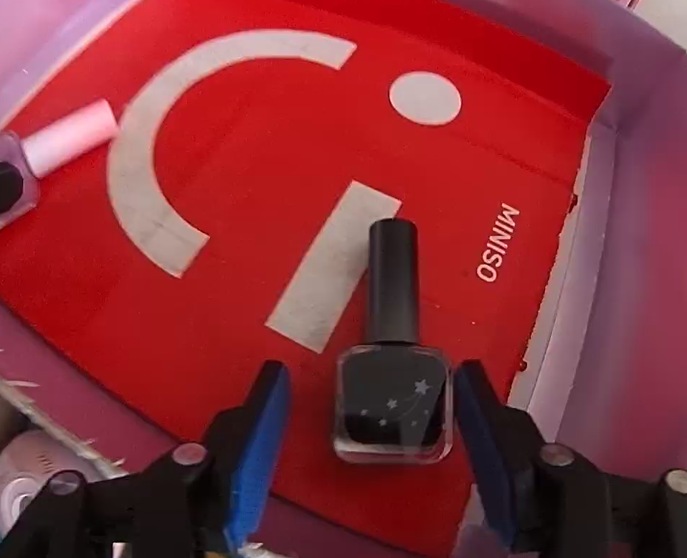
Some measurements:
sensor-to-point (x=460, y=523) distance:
12cm.
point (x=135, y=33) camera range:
19cm.
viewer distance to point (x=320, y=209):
16cm.
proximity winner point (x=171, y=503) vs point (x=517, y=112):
Point (x=171, y=503).
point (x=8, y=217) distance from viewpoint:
14cm.
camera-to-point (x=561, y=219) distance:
16cm.
